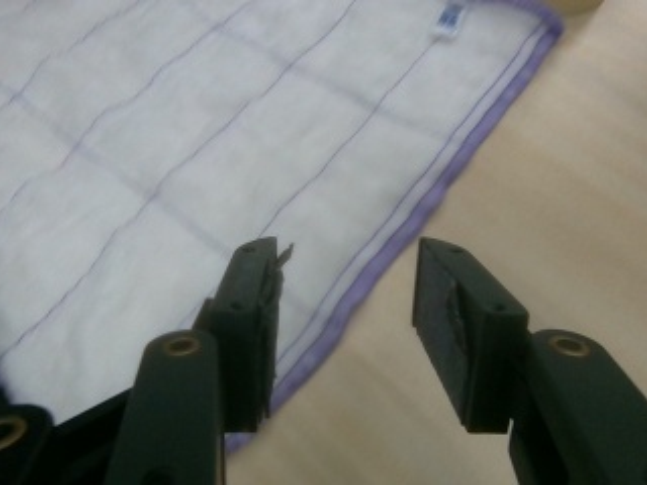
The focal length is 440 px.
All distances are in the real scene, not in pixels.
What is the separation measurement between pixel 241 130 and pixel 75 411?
0.398 ft

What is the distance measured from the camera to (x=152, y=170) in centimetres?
17.6

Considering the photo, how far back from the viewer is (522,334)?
0.07 meters

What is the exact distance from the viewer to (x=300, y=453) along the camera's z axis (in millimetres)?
135

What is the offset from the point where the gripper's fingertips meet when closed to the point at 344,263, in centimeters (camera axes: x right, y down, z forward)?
(0.3, -0.1, 4.9)

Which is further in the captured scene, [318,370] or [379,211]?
[379,211]

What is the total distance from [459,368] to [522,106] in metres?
0.15

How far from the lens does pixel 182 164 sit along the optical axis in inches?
7.00

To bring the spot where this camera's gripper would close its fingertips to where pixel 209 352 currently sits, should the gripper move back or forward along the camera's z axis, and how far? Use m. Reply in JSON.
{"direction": "back", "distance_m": 0.049}

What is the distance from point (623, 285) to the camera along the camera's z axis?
6.33 inches

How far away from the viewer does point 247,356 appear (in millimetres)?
70

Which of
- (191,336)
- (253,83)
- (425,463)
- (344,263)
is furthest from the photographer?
(253,83)

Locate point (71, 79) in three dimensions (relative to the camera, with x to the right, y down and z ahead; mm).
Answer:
(-115, -74, 195)

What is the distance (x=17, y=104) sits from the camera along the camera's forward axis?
0.19 m

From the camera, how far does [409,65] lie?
0.662 ft

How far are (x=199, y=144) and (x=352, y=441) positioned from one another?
12.8cm

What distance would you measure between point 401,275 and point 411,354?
0.03 meters

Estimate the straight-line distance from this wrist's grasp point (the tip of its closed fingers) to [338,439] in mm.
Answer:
58

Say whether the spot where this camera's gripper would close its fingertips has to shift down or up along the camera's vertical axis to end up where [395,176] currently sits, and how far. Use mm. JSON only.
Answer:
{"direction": "up", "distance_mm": 35}

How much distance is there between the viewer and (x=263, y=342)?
0.246 ft

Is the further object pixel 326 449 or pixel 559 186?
pixel 559 186

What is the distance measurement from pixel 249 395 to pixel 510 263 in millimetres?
123

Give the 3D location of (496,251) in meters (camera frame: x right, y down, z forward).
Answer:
(0.064, 0.003, 0.165)

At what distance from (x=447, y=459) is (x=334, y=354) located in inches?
1.84

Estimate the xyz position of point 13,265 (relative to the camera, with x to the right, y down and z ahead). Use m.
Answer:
(-0.117, 0.009, 0.159)

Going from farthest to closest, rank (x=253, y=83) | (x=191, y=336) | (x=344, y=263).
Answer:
(x=253, y=83) > (x=344, y=263) > (x=191, y=336)

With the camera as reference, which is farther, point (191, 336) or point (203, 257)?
point (203, 257)
